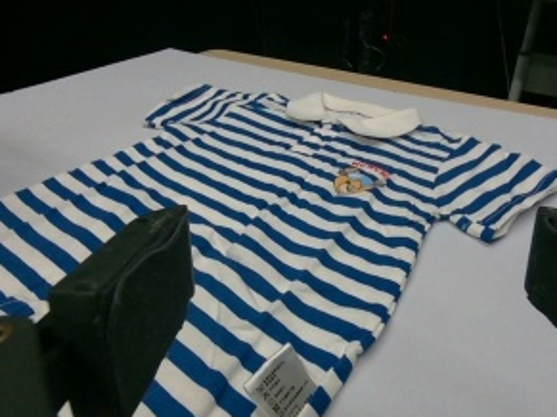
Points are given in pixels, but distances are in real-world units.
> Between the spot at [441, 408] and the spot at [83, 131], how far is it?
39.9 centimeters
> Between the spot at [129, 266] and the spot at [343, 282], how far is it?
16.9 centimeters
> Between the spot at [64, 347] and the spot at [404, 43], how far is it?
181.6 centimeters
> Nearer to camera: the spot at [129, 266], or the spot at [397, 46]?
the spot at [129, 266]
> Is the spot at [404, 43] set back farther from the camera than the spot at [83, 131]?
yes
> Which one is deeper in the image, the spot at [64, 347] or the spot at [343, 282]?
the spot at [343, 282]
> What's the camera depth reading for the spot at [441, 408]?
16.7 centimeters
